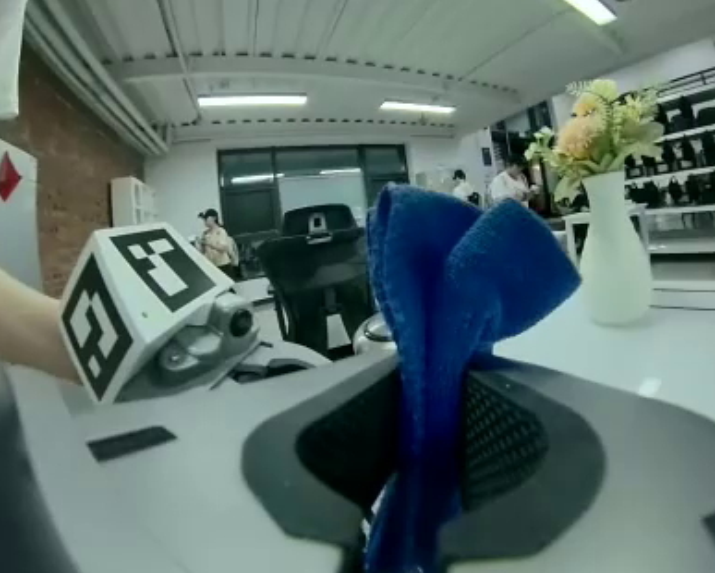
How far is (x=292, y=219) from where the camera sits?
3.731 feet

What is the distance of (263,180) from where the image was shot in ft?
13.693

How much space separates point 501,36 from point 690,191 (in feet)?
8.729

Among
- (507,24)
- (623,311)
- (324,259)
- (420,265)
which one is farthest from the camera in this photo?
(507,24)

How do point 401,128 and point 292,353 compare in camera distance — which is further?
point 401,128

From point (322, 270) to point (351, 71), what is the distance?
267.4 cm

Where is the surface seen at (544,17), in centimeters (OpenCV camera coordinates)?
(168.5, -258.3, 146.4)

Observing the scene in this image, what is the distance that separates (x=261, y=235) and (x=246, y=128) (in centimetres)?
164.5

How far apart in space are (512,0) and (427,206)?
2.987 meters

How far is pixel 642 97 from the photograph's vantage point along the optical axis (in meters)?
0.162

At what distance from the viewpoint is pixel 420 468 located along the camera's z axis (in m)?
0.099

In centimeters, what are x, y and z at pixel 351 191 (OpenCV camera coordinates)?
(-13.0, -150.4, 434.3)

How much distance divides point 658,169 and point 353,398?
11.596 feet

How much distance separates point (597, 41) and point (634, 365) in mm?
3929

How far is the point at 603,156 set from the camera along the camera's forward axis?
222 mm

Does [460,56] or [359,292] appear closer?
[359,292]

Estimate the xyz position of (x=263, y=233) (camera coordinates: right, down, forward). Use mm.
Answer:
(-1473, -764, 4341)

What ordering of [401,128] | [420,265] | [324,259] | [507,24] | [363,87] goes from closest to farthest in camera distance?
[420,265] < [324,259] < [507,24] < [363,87] < [401,128]

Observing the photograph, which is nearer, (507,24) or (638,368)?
(638,368)

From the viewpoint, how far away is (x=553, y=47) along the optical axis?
187.2 centimetres

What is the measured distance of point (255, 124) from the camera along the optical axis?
12.583 feet

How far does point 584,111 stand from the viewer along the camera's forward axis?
8.74 inches

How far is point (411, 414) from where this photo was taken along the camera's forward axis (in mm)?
97
